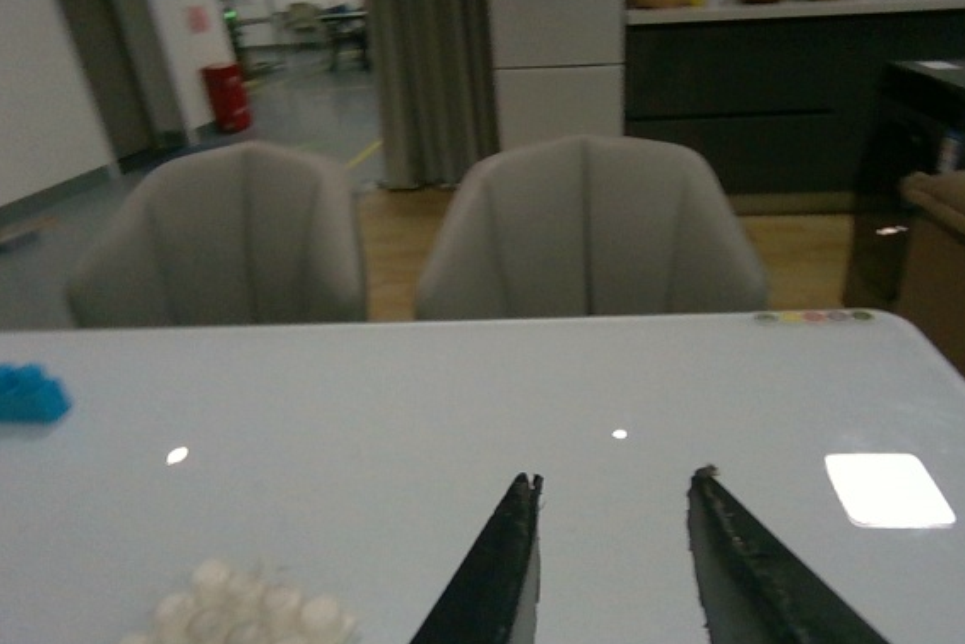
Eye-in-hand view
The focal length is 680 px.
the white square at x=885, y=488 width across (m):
0.083
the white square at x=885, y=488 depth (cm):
55.4
